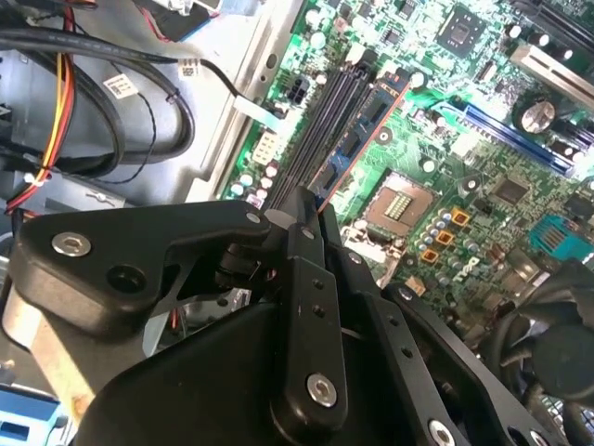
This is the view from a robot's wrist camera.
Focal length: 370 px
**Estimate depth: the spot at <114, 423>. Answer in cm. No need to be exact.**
Roughly 5 centimetres

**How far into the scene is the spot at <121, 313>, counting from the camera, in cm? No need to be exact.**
Roughly 6 centimetres

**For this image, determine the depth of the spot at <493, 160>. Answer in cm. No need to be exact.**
Roughly 25 centimetres

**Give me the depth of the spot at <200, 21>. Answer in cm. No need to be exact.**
Roughly 18 centimetres

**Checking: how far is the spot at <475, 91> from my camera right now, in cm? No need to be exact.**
Roughly 23 centimetres

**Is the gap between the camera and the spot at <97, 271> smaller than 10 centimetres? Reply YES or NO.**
YES

